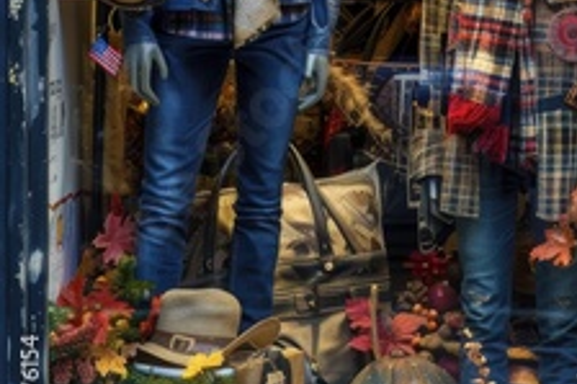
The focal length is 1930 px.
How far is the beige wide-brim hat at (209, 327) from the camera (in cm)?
472.7
